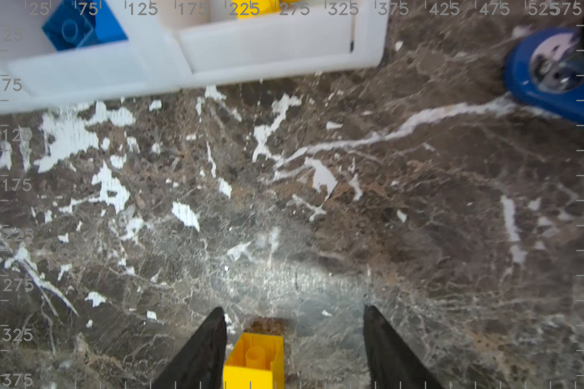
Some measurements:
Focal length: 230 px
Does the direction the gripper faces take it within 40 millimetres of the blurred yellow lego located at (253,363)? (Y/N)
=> N
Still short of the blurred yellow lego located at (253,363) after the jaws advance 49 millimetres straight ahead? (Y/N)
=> N
